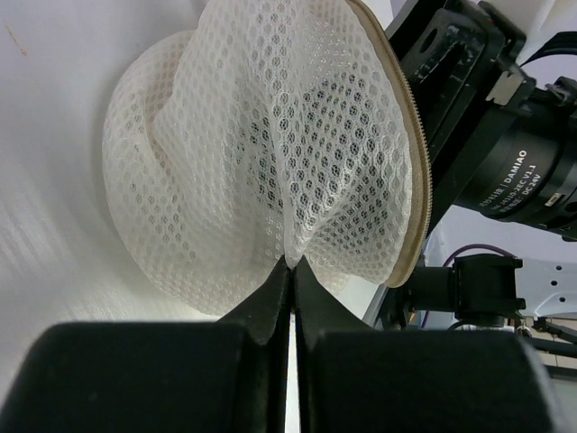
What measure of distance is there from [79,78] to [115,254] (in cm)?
8.1

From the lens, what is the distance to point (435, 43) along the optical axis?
0.353 ft

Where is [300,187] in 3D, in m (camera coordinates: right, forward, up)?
(0.002, 0.117, 0.010)

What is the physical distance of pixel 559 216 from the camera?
0.156 m

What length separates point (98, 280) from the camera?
6.15 inches

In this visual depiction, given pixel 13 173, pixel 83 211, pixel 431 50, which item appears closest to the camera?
pixel 431 50

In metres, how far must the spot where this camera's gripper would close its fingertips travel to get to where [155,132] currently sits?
0.080

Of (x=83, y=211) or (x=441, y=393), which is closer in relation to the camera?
(x=441, y=393)

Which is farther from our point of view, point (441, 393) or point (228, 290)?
point (228, 290)

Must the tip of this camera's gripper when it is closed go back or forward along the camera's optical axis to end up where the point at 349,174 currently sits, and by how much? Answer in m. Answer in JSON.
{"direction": "back", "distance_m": 0.036}

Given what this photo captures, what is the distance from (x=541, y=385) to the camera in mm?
32

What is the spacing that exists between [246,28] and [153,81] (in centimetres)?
6.7

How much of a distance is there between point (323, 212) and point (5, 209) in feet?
0.385

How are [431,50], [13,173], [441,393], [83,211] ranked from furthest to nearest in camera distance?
1. [83,211]
2. [13,173]
3. [431,50]
4. [441,393]

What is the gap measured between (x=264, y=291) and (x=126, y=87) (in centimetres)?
12.1

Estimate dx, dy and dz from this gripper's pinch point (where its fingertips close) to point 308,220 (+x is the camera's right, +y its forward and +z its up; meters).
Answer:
(0.007, -0.031, 0.018)

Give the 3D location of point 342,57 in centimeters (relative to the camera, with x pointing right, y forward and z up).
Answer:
(1.5, 11.2, 5.1)

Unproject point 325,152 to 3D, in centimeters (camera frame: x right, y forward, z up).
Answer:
(1.0, 11.4, 2.1)

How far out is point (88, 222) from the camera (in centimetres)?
15.4

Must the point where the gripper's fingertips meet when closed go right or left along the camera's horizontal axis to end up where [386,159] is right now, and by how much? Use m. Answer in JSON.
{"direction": "right", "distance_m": 0.030}

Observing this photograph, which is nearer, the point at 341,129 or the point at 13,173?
the point at 341,129

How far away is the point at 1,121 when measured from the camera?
0.131 metres

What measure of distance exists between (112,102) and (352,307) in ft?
0.984

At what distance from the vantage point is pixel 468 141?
12.4cm

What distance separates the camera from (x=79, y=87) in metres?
0.155

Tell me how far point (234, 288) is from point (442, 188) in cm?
9.5

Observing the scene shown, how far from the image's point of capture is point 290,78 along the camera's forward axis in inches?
4.57
